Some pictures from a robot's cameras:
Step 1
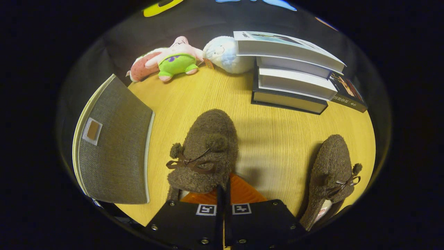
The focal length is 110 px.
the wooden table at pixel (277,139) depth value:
19 cm
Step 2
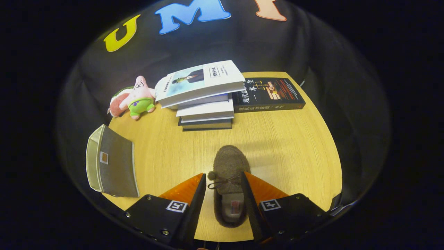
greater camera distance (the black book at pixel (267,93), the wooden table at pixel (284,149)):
the black book
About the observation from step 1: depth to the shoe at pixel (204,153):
12 cm
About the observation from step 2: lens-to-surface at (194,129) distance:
36 cm
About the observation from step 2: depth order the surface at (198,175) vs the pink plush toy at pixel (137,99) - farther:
the pink plush toy at pixel (137,99)
